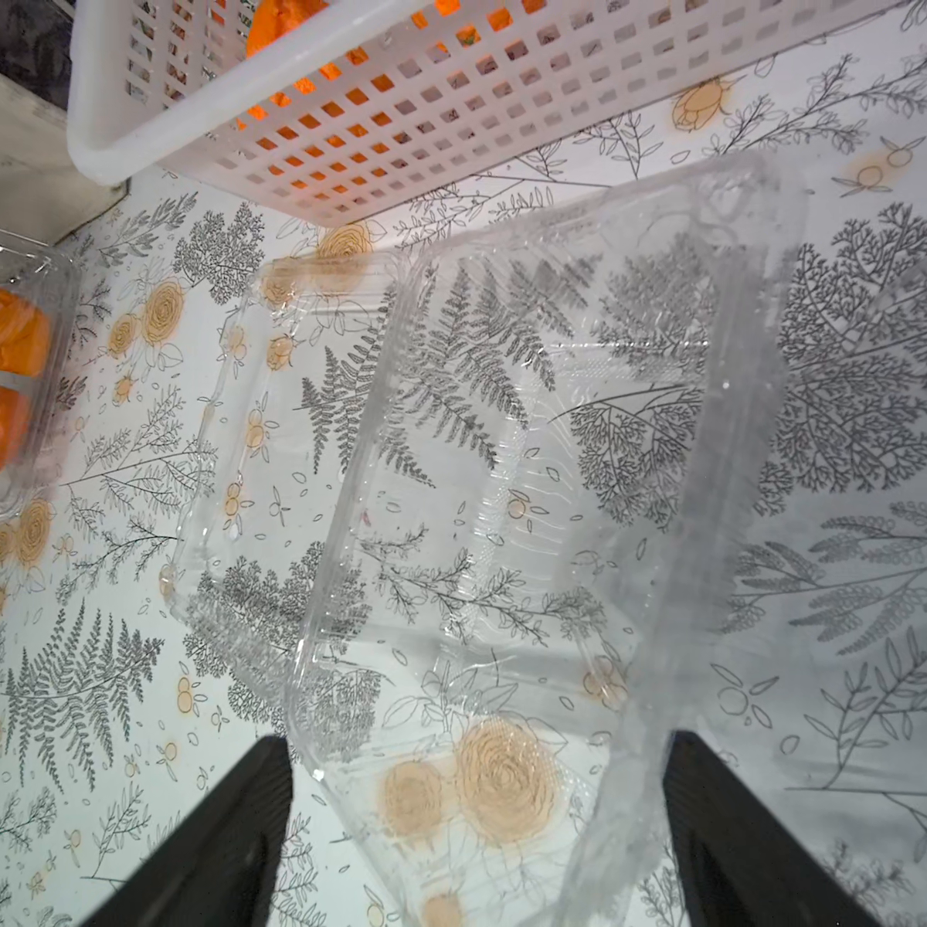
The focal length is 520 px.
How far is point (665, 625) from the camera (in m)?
0.177
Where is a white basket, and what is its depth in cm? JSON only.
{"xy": [419, 107], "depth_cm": 19.5}
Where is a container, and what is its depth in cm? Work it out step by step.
Pixel: (579, 355)
Opposite edges: (346, 475), (728, 578)
Apparent span = √((728 − 346)² + (578 − 475)²) = 396 px
True span ≈ 16.4 cm
Depth = focal length × true span ÷ apparent span = 520 × 16.4 ÷ 396 = 21.5 cm
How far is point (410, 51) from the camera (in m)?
0.167
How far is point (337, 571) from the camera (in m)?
0.241
